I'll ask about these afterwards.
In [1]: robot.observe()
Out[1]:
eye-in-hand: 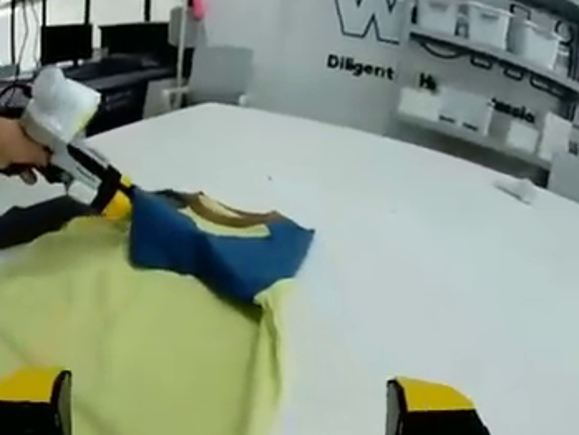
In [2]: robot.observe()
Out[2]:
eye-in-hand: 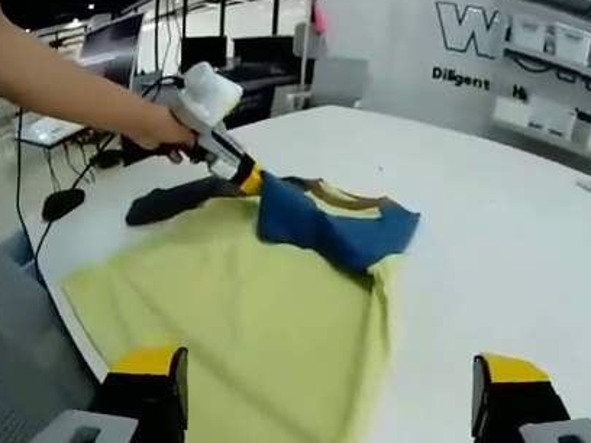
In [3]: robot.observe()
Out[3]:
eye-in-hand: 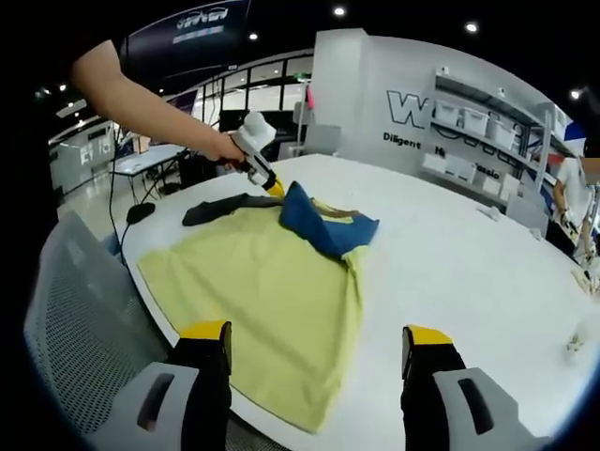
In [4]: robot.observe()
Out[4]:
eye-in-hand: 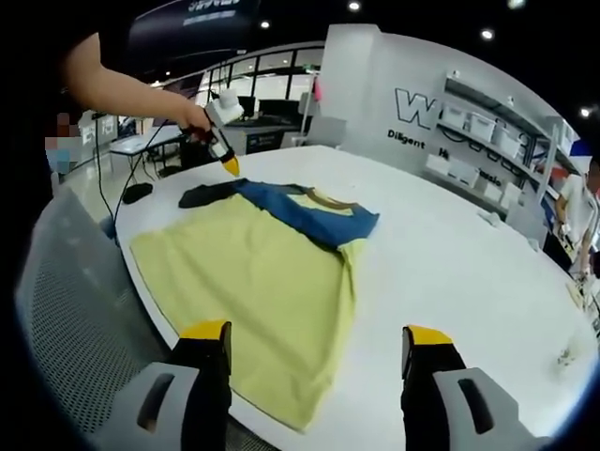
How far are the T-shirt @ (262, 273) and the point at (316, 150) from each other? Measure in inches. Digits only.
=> 36.7
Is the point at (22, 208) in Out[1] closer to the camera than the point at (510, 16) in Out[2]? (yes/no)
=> Yes
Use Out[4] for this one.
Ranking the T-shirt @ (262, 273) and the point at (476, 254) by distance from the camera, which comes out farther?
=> point at (476, 254)
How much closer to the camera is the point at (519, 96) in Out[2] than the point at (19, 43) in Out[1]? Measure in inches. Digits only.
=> 76.1
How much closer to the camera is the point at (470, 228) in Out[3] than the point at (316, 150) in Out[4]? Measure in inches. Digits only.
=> 21.0
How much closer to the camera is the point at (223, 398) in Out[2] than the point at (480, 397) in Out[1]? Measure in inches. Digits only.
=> 2.4
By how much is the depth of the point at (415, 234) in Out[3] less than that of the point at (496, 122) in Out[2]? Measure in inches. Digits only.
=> 49.6
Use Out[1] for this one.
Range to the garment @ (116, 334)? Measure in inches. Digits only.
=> 10.4
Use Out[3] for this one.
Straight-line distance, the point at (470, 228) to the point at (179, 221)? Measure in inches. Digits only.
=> 32.8
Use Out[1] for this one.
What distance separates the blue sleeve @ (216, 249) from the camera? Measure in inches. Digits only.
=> 14.0
